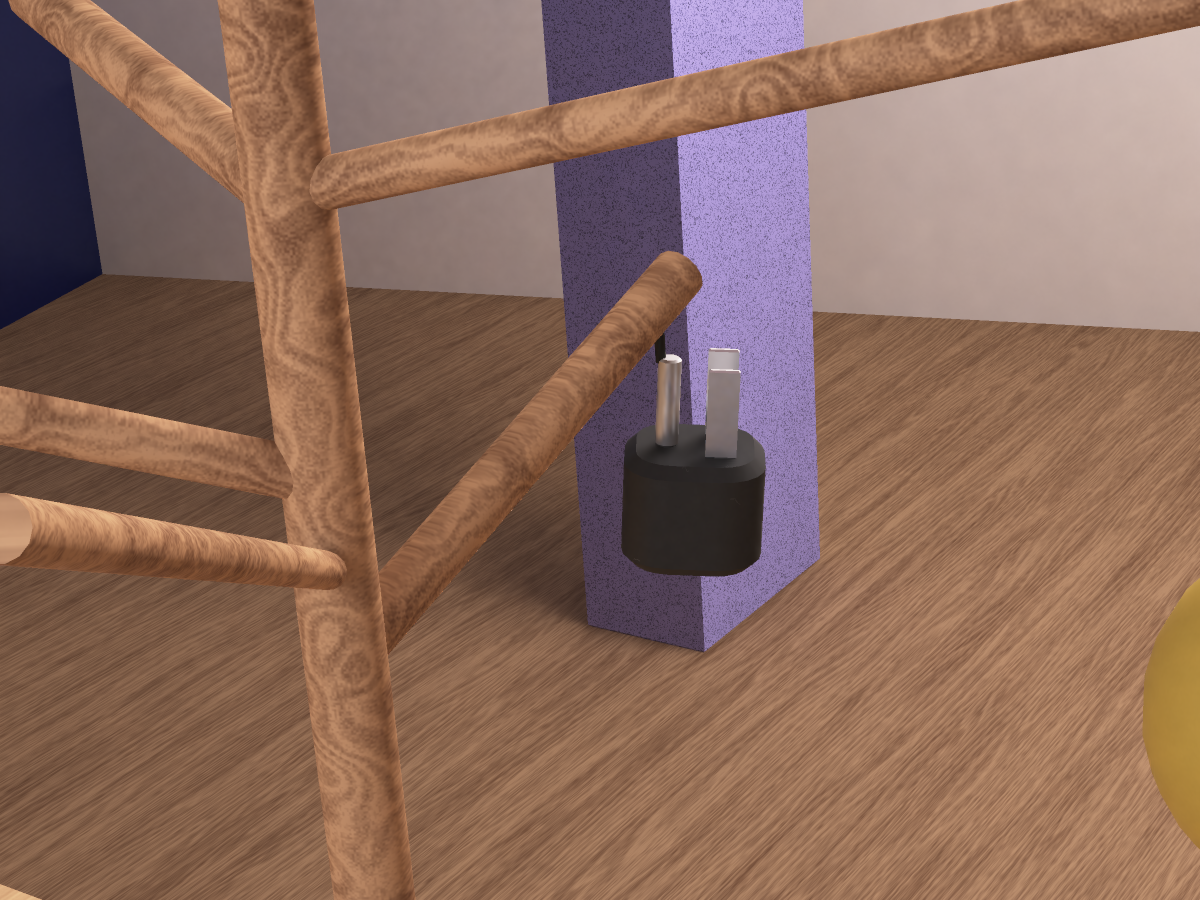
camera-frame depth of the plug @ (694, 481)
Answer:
43.6 centimetres.
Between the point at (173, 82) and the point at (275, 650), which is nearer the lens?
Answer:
The point at (173, 82).
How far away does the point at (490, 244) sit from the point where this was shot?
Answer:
400.8 centimetres.
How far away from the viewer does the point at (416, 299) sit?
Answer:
404.8 centimetres.
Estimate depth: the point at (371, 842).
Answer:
38.6 centimetres.
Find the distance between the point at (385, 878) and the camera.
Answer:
38.9 centimetres.
